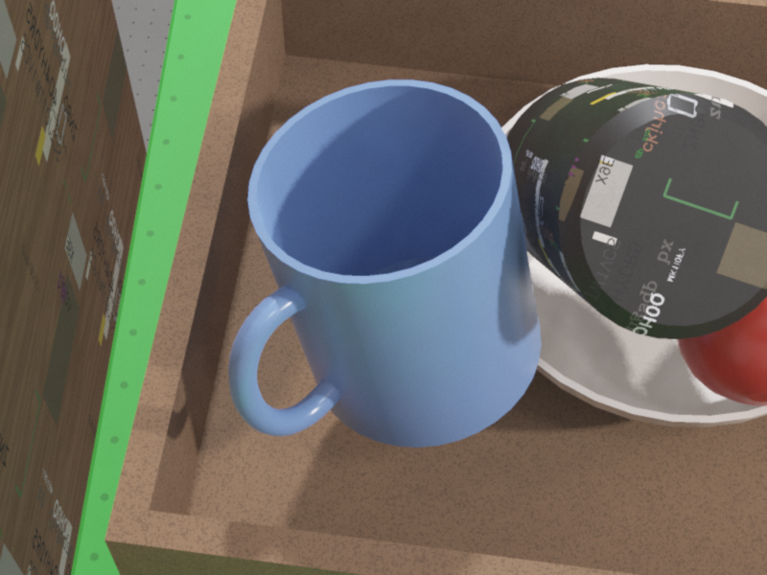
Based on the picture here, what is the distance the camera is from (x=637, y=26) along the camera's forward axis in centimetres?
67.3

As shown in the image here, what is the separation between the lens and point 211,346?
61.6 centimetres

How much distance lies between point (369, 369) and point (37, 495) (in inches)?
23.01

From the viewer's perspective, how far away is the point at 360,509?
605 millimetres

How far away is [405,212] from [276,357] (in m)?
0.103

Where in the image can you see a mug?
(387, 215)

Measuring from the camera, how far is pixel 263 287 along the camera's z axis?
2.160 feet

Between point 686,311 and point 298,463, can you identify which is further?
point 298,463

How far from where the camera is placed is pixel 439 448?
0.619 m

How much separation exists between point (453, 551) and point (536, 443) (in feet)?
0.366

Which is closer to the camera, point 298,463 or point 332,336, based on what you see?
point 332,336

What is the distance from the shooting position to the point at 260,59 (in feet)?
2.140

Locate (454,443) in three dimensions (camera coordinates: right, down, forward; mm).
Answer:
(31, 67, 620)

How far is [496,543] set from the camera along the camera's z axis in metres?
0.597

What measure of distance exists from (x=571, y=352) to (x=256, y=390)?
18.2 cm

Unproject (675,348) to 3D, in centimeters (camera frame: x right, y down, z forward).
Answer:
(12.9, 2.7, 64.0)

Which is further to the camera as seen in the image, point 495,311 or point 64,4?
point 64,4

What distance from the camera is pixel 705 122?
18.64 inches
